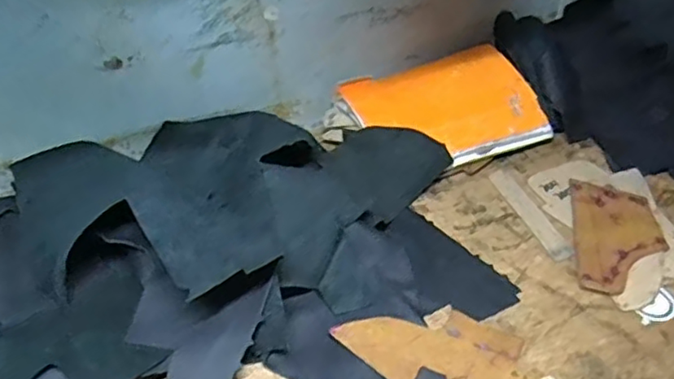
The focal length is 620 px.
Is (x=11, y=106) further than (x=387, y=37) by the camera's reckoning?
No

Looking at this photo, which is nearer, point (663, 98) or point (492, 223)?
point (492, 223)

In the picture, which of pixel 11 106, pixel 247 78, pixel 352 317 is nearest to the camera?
pixel 352 317

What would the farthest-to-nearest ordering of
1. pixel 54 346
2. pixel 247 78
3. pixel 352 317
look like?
pixel 247 78
pixel 352 317
pixel 54 346

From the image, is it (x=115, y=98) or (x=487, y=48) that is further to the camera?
(x=487, y=48)

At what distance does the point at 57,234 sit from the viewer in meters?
0.45

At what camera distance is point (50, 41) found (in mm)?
508

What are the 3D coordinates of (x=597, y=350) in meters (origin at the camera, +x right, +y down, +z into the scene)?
(0.194, 0.120, 0.458)

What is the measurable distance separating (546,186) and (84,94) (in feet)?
1.45

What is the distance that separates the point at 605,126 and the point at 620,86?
53 millimetres

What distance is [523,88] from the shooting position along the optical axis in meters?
0.66

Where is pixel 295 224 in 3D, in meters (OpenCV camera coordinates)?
(-0.032, 0.027, 0.466)

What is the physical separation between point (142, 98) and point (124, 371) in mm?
272

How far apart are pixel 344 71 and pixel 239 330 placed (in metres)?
0.33

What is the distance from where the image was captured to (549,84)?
0.66 metres

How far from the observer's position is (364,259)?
0.49 meters

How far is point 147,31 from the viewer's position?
54.3 centimetres

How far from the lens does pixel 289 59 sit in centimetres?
62.4

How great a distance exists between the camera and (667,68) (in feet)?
2.26

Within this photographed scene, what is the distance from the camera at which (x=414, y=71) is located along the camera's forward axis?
0.66m

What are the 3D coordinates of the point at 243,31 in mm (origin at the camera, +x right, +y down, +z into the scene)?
(-89, -151, 586)

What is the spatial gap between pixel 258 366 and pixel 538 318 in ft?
0.72

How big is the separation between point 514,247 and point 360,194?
0.14 m
